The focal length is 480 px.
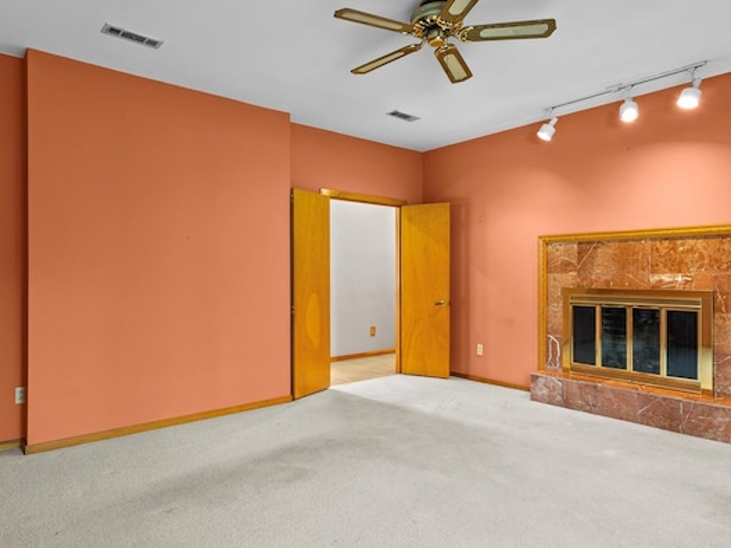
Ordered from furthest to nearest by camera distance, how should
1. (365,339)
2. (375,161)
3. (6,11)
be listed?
(365,339) → (375,161) → (6,11)

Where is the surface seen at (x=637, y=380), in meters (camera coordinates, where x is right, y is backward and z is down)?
(2.34, -4.29, 0.92)

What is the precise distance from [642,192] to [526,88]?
1.36 metres

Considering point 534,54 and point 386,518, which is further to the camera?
point 534,54

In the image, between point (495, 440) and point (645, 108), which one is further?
point (645, 108)

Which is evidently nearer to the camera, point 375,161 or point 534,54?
point 534,54

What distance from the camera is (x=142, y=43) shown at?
3.14 meters

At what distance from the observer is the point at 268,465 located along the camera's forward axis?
120 inches

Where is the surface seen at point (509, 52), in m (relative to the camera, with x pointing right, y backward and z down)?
(1.00, -3.39, -1.55)

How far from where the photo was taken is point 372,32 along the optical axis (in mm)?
3058

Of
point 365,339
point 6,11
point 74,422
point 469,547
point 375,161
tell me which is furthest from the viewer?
point 365,339

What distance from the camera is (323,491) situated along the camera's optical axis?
2.71 meters

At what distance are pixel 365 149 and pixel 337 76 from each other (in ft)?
5.75

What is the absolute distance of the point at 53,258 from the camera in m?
3.24

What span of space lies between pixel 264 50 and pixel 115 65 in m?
1.17

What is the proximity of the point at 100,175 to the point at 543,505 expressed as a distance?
3589 millimetres

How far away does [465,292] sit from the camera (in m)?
5.63

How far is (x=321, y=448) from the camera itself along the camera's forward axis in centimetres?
336

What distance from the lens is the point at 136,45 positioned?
3149 millimetres

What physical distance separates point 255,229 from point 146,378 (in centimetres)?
155

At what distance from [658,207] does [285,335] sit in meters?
3.46

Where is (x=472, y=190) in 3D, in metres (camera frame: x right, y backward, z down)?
(1.22, -5.57, -0.96)

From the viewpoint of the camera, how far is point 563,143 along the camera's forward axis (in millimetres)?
4794
